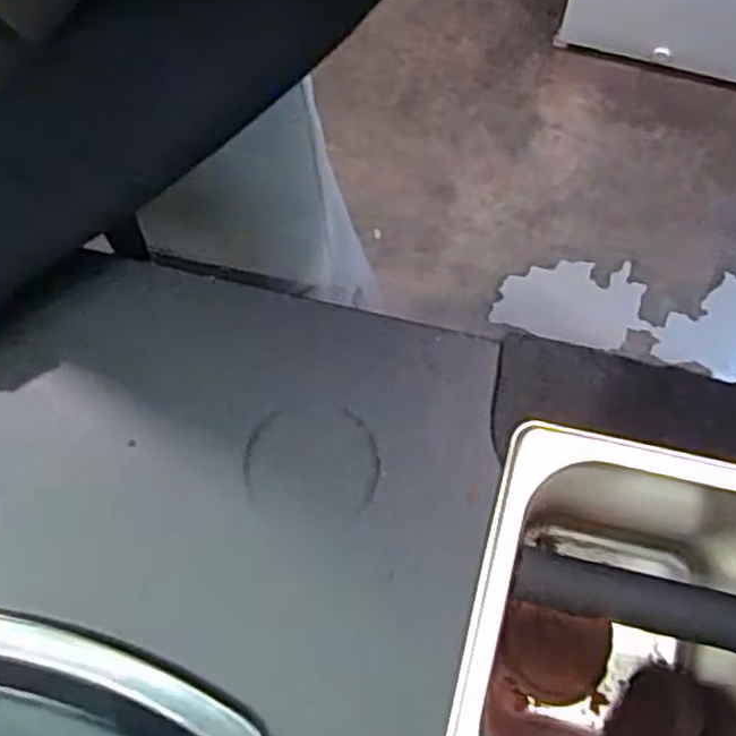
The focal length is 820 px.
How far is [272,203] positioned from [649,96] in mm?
992

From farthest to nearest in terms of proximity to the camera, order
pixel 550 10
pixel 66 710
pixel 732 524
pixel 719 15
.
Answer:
pixel 550 10, pixel 719 15, pixel 732 524, pixel 66 710

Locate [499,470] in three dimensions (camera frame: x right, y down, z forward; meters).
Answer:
(0.060, 0.046, 0.368)

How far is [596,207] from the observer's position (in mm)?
1401

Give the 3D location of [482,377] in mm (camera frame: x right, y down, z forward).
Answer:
(53, 5, 381)

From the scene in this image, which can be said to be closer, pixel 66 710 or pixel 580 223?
pixel 66 710

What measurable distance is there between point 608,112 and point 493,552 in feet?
4.07

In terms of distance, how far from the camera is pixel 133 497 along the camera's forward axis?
14.91 inches

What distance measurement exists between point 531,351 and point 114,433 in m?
0.20

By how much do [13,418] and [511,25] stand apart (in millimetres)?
1344

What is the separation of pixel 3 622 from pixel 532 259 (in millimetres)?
1149

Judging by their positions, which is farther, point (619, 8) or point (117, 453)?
point (619, 8)

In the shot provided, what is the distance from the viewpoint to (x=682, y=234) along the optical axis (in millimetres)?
1433

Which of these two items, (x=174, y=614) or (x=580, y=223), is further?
(x=580, y=223)

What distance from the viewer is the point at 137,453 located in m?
0.38

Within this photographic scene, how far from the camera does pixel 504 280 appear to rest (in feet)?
4.53

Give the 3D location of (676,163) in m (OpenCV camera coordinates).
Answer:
(0.522, -0.343, 1.410)

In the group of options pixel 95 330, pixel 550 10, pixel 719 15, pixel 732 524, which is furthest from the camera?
pixel 550 10

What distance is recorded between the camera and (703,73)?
1422 mm

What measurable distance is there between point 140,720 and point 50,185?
228 mm

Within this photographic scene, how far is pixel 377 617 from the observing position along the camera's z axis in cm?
35.7

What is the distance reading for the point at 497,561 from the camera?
0.35m

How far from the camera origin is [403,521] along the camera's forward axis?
1.199ft
